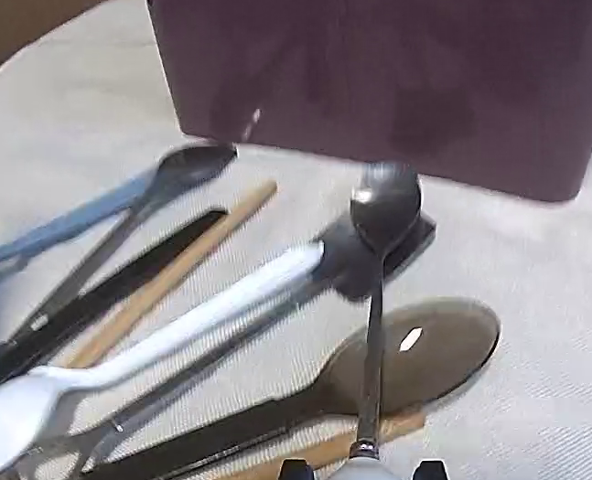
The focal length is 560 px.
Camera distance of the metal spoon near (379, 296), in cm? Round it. 16 cm
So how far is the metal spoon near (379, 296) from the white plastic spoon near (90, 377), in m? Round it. 0.09 m
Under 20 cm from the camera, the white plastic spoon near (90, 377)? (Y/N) Y
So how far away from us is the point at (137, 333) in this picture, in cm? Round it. 17 cm
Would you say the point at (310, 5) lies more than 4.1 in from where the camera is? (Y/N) Y
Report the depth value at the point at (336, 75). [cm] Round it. 20 cm
